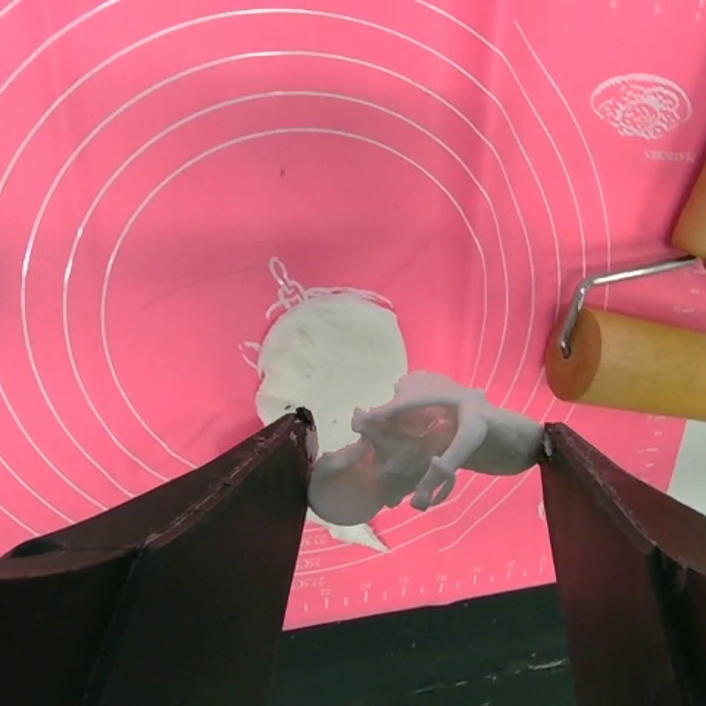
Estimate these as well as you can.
Suppose a hand passes sideways just in front of the lens, blocking the thin white dumpling wrapper at (331, 364) earlier than the roller at (634, 364). From which side, right or left, did it enter?
Answer:
left
Suppose the roller at (634, 364) got nudged directly toward the thin white dumpling wrapper at (331, 364). Would it move to the right or left in the image?
Answer:
left
